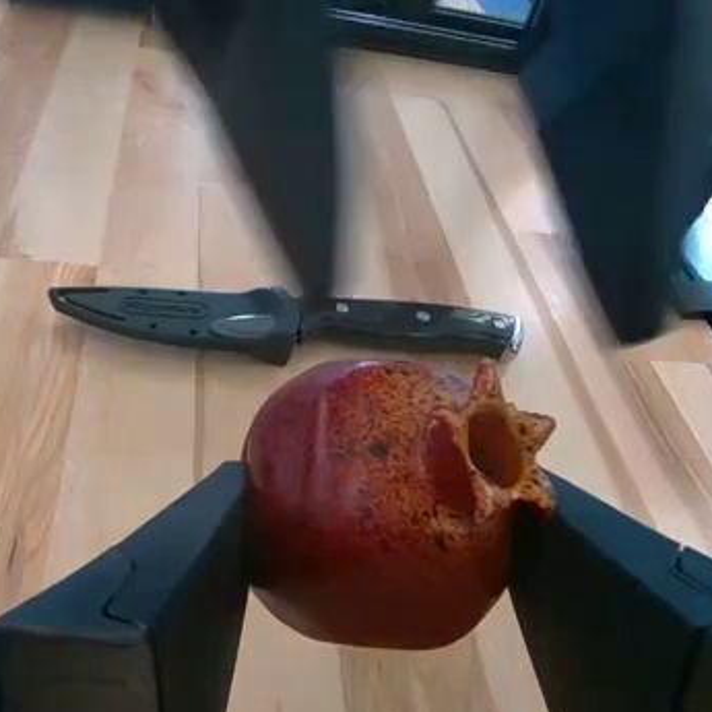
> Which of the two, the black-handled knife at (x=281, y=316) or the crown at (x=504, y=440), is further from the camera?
the black-handled knife
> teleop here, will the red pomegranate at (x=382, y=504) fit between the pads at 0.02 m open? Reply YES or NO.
NO
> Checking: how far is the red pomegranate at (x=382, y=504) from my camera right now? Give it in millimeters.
approx. 86 mm
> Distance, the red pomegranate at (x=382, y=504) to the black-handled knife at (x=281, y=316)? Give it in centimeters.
approx. 19.3 cm
